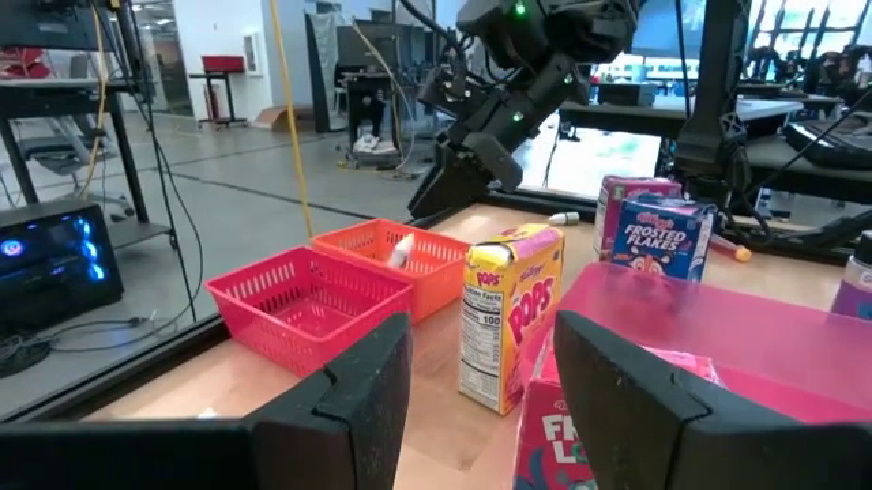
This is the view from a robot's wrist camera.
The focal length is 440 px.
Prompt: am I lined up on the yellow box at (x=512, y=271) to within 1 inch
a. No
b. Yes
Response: a

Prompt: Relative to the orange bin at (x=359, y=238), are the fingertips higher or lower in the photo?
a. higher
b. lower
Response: b

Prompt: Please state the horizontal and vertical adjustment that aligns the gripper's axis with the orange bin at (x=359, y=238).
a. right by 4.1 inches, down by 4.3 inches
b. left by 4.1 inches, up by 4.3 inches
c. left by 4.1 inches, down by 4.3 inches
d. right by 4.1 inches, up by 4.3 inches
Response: c

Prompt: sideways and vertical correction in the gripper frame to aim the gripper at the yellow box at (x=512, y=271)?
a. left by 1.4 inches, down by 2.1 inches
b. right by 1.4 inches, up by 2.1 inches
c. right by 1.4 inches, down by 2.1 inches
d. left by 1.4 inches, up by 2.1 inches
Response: c

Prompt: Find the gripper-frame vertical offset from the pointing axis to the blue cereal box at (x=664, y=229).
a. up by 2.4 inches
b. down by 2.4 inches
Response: b

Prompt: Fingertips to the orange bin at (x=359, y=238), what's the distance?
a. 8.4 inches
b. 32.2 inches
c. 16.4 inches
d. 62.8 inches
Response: c

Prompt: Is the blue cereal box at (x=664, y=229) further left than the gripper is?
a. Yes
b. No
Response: b

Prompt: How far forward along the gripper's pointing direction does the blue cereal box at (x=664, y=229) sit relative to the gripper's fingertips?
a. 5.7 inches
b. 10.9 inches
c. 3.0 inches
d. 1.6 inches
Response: b

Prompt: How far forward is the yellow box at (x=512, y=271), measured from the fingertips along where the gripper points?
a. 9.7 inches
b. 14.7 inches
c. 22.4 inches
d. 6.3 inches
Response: d

